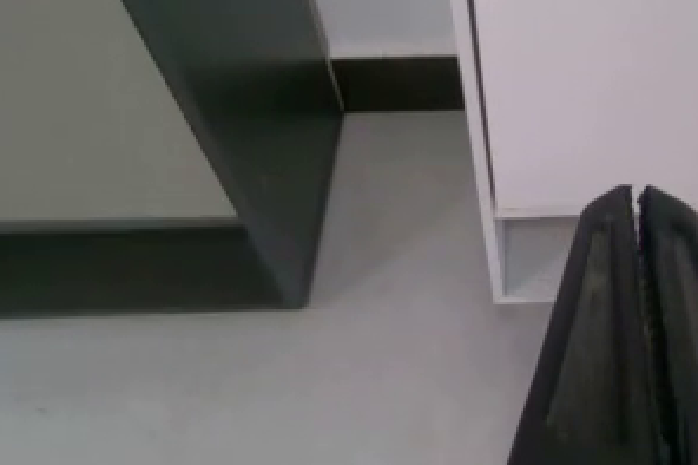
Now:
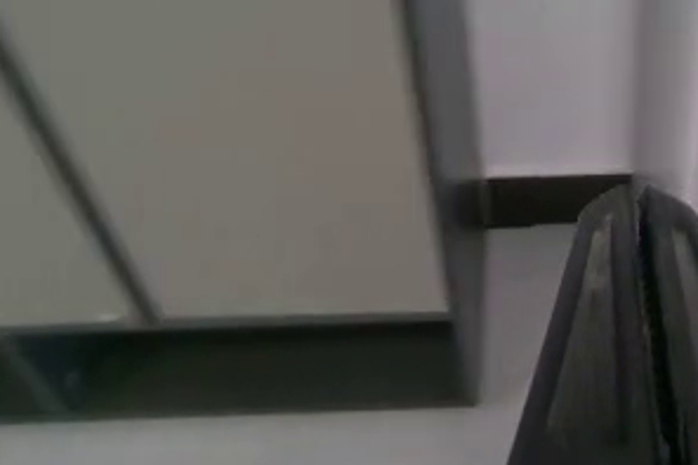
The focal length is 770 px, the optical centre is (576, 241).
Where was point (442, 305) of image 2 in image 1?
[230, 210]
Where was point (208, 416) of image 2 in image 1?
[21, 320]
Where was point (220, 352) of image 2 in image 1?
[31, 253]
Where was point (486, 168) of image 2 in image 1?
[330, 49]
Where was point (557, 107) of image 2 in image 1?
out of view
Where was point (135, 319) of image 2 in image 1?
out of view
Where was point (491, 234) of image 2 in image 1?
[347, 119]
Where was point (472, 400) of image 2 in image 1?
[300, 301]
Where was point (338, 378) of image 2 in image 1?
[155, 281]
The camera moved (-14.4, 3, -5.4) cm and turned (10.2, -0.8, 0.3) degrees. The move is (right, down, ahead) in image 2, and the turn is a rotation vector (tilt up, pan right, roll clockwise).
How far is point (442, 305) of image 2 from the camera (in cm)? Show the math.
Match in image 1: (230, 210)
Lens distortion: small
With the camera's turn undone = (230, 210) rotated by (-10.2, 0.8, -0.3) degrees = (240, 349)
Parallax in x = 240 - 442 = -202 px
Pixels from centre = 240 - 576 = -336 px
Depth = (focal length × move right - pixels from centre × move ahead) / parallax = (770 × (-14.4) - (-336) × (-5.4)) / (-202) = (-11088 - 1814.4) / (-202) = -12902.4 / (-202) = 63.9 cm
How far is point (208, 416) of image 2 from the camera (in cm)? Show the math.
Match in image 1: (21, 320)
Lens distortion: too large to triangulate
Depth ≈ 72.8 cm
